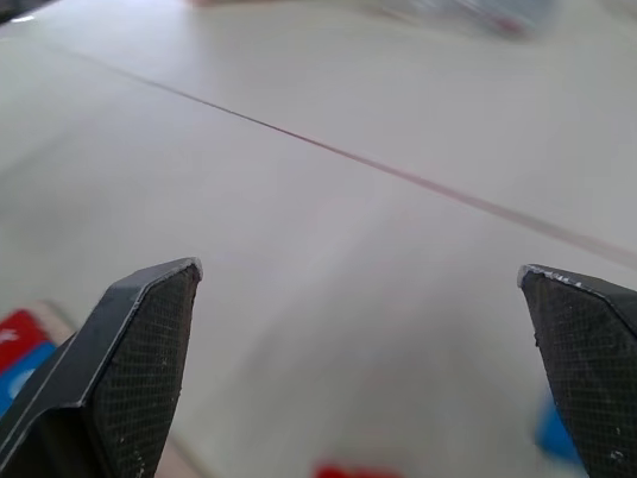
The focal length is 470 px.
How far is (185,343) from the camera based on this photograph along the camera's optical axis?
93mm

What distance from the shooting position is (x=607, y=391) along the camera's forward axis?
0.073 m

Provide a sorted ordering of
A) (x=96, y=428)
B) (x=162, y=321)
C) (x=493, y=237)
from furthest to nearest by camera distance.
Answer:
(x=493, y=237), (x=162, y=321), (x=96, y=428)

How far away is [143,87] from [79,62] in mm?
112

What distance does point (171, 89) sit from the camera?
38.0 cm

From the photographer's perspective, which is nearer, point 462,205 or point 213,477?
point 213,477

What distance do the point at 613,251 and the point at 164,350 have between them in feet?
0.631

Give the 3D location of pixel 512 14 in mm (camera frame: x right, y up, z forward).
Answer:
(129, 149, 319)

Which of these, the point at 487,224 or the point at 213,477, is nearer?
the point at 213,477

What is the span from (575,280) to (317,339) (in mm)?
122

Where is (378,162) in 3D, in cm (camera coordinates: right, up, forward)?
(3.3, 4.2, 26.3)

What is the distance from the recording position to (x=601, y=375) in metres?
0.074

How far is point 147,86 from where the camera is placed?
39.3 cm

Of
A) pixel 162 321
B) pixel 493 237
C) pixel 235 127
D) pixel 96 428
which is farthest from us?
pixel 235 127

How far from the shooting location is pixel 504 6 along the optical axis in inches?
12.41

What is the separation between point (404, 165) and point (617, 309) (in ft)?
0.627

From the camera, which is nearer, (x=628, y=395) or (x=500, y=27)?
(x=628, y=395)

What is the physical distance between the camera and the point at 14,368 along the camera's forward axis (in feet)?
0.638

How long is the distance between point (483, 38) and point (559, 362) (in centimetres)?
33.9

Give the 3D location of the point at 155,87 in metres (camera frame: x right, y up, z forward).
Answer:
(-0.137, 0.127, 0.391)

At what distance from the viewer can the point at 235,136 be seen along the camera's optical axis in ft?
1.031

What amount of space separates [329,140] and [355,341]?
5.39 inches

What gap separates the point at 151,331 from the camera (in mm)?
74
